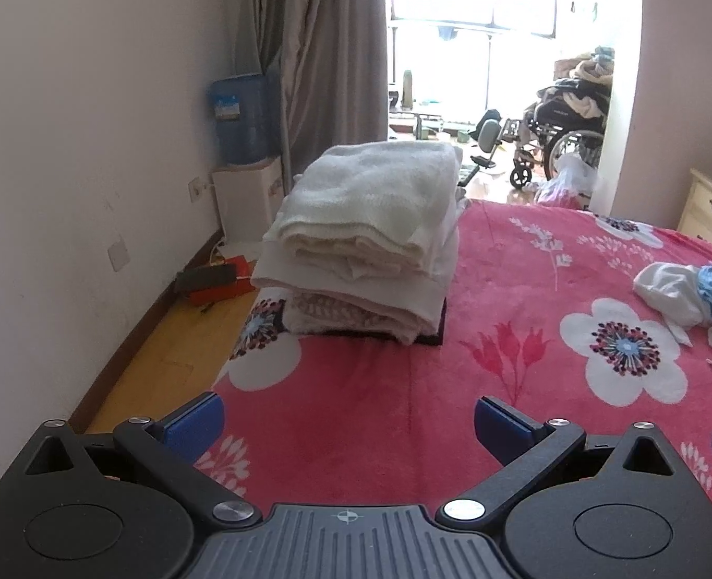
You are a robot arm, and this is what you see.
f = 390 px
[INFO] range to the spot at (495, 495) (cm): 6
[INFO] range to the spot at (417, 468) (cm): 37
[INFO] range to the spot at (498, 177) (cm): 231
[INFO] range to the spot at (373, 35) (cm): 136
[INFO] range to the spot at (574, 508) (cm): 5
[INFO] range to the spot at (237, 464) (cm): 37
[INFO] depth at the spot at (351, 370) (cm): 48
